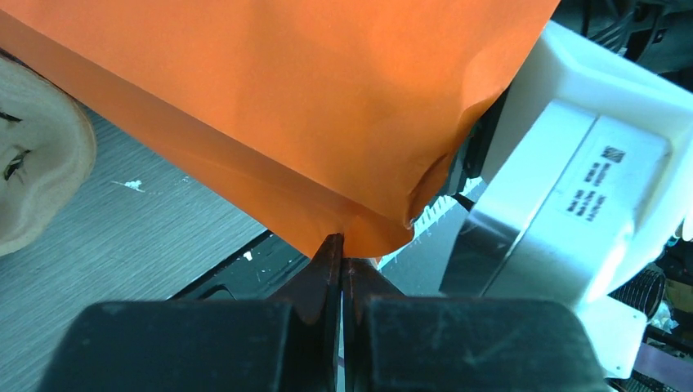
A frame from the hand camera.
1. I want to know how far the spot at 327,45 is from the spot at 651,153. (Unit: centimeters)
Roughly 8 cm
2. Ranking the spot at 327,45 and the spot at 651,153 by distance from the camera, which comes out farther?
The spot at 327,45
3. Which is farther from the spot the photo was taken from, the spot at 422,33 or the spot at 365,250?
The spot at 365,250
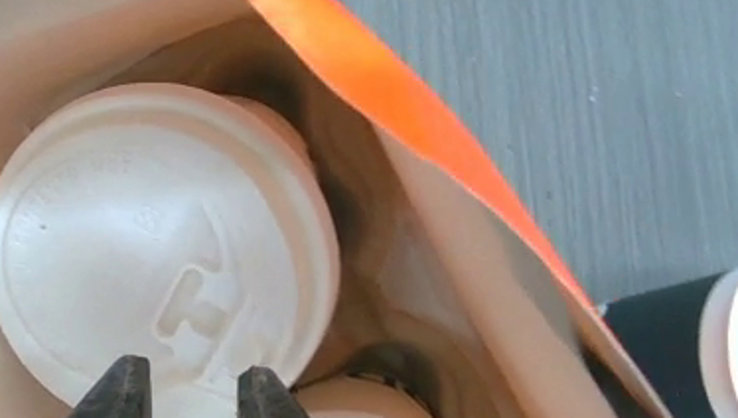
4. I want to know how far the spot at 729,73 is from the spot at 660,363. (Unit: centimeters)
Roughly 26 cm
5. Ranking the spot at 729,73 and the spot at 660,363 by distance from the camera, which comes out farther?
The spot at 729,73
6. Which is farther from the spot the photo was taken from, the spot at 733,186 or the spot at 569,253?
The spot at 733,186
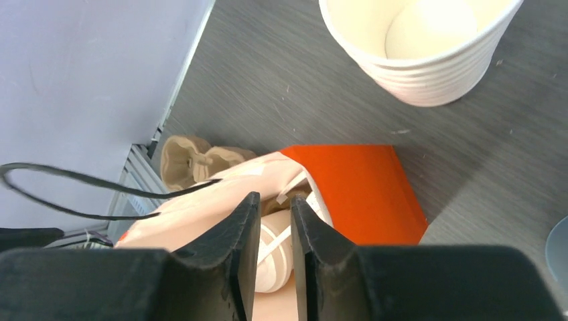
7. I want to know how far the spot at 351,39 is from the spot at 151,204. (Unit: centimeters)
Roughly 66 cm
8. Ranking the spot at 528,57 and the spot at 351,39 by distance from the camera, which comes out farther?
The spot at 528,57
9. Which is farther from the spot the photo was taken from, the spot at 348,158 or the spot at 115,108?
The spot at 115,108
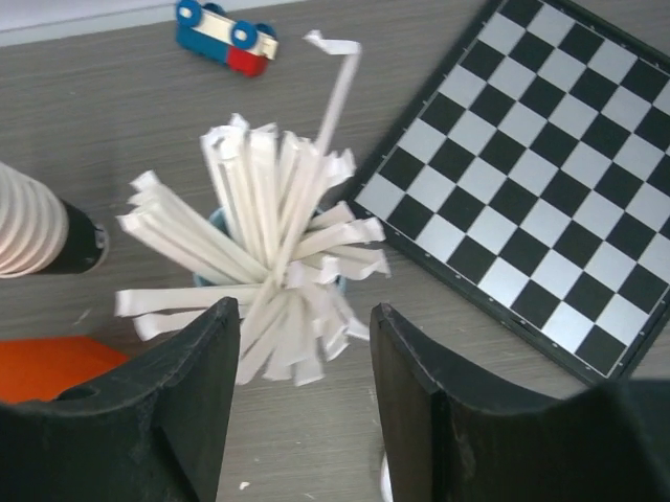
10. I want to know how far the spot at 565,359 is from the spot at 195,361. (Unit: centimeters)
Roughly 42 cm
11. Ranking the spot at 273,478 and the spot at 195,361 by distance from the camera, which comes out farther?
The spot at 273,478
